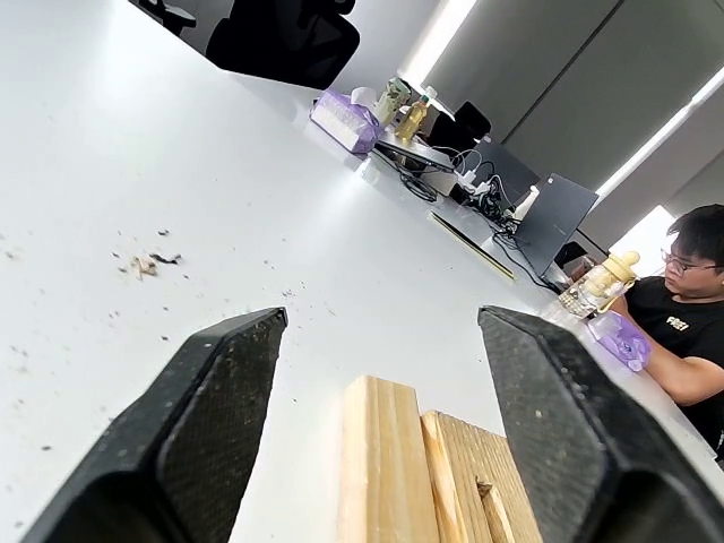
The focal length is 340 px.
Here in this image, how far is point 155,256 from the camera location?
0.171m

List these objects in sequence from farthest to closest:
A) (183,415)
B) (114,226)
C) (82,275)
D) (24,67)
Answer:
(24,67) > (114,226) > (82,275) > (183,415)

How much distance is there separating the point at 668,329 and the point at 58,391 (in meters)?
1.328

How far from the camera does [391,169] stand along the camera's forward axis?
2.429 ft

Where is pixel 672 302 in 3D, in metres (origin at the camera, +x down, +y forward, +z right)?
(0.026, 1.036, 0.902)

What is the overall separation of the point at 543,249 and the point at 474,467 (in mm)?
900

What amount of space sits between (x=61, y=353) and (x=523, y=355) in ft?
0.470

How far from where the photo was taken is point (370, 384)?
0.555ft

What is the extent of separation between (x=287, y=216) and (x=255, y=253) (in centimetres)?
7.4

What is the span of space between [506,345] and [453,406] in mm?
169

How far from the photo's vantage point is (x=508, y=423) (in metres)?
0.081

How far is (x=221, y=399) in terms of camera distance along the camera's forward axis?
0.208ft

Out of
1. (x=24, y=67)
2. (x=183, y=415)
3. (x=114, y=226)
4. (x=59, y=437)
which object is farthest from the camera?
(x=24, y=67)

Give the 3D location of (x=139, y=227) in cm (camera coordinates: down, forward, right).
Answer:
(-3.4, 17.9, -12.1)

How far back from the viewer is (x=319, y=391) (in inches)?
6.82

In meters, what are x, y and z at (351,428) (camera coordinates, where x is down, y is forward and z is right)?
(0.061, 0.156, -0.010)

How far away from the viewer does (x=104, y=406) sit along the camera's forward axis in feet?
0.367

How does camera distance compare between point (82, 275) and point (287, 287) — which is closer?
point (82, 275)

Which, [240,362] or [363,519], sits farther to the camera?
[363,519]

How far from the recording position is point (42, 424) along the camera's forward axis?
9.8 cm

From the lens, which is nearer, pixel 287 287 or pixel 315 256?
pixel 287 287

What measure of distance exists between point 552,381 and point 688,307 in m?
1.290

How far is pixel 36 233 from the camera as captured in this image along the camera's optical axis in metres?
0.140
